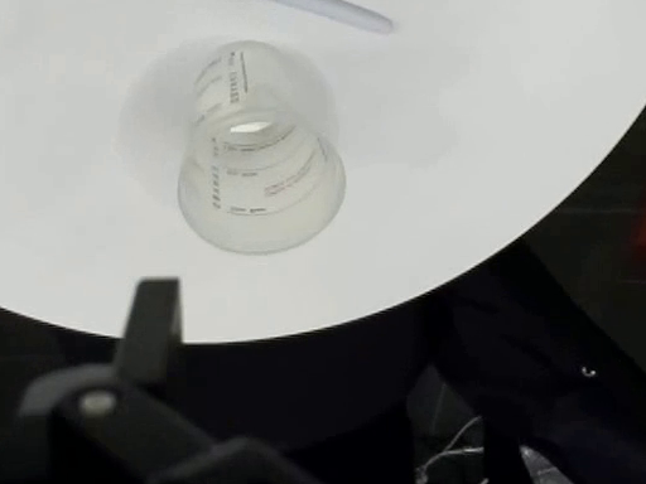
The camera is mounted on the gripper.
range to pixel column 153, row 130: 59.5 centimetres
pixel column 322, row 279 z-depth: 70.1 centimetres
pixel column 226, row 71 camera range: 57.4 centimetres
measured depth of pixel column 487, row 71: 61.3 centimetres
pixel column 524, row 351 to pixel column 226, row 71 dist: 63.3 centimetres
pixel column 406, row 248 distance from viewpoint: 69.9 centimetres
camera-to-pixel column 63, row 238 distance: 63.9 centimetres
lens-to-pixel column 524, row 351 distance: 108.7 centimetres
